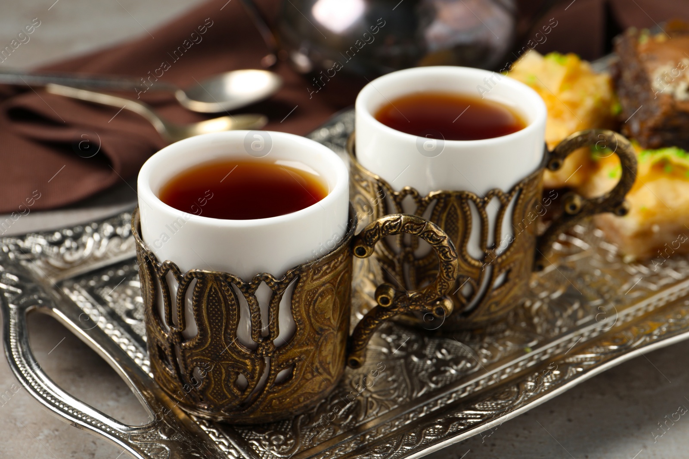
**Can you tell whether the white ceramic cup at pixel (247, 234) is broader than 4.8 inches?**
no

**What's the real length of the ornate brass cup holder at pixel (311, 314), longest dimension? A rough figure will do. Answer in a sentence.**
I'd say 4 inches.

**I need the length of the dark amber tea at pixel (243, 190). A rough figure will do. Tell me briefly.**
Maybe 2 inches.

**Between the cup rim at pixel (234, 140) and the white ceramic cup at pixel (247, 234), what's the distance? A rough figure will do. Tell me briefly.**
Close to 2 inches.

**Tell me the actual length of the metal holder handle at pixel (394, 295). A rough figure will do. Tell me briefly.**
Looks like 2 inches.

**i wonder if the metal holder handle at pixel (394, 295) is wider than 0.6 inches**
yes

